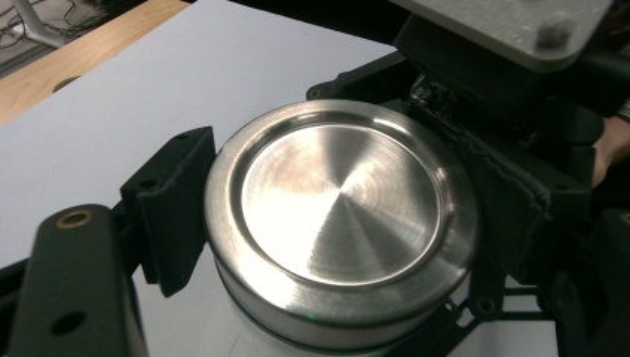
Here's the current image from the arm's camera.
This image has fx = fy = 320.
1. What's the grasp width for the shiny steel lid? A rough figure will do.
Roughly 7 cm.
